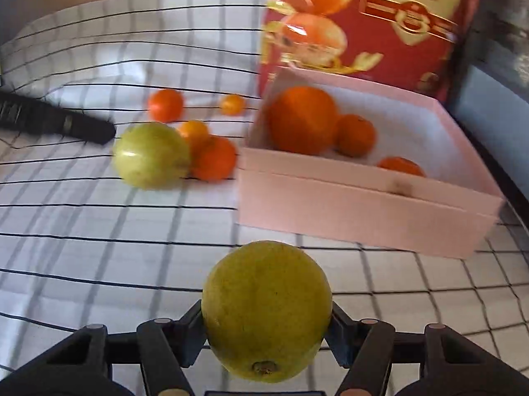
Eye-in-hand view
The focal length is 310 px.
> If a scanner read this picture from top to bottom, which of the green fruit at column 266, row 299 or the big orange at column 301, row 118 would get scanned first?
the big orange
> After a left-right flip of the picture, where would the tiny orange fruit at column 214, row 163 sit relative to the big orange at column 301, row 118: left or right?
right
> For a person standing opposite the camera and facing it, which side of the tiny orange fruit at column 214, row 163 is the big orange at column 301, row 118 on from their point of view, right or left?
left
